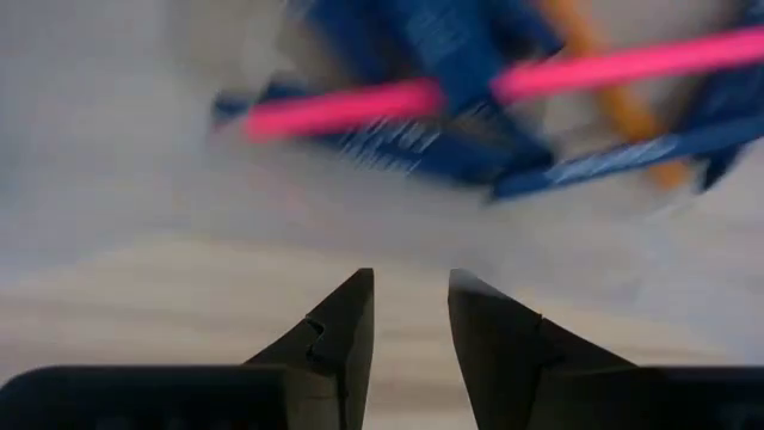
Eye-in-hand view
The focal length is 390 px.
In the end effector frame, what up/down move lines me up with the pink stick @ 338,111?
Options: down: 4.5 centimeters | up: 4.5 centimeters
up: 4.5 centimeters
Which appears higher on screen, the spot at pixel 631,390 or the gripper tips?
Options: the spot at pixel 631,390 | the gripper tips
the gripper tips
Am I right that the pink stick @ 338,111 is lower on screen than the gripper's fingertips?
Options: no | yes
no
